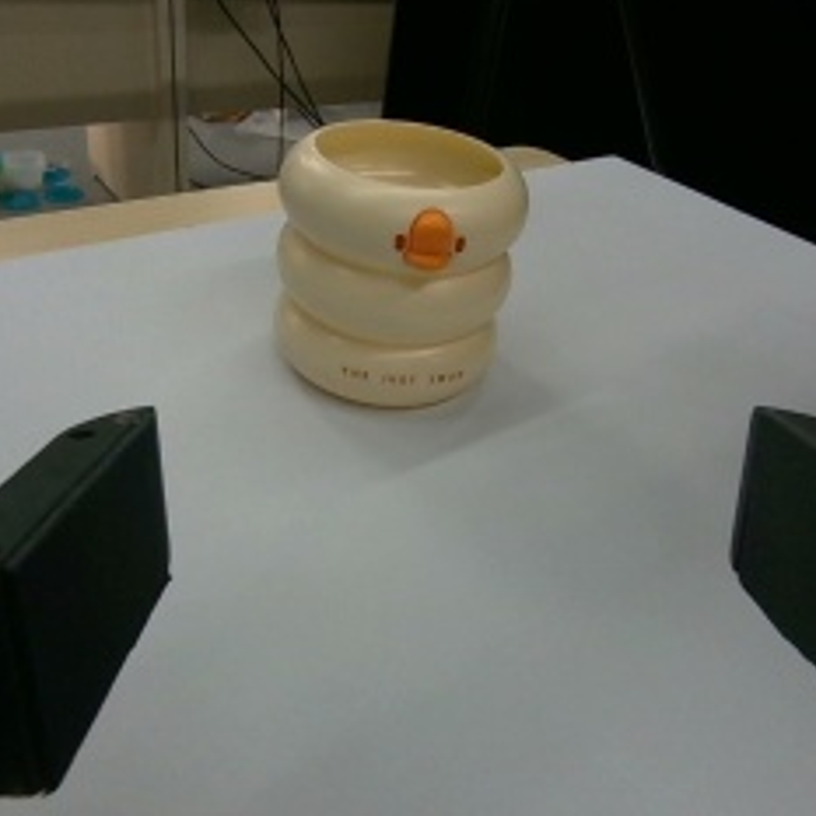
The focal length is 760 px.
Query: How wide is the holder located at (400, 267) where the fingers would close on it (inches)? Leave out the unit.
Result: 3.8
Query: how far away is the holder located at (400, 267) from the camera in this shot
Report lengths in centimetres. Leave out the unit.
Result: 28.3
